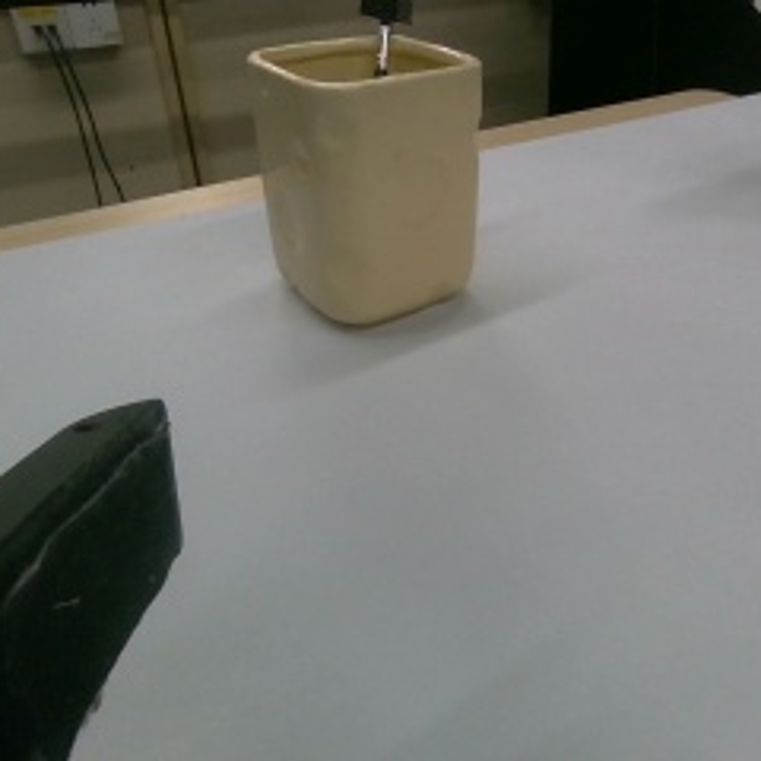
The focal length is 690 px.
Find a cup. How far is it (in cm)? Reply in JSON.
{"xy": [366, 137], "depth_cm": 26.2}
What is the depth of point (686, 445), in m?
0.254
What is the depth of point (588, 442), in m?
0.255
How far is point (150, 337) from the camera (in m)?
0.314
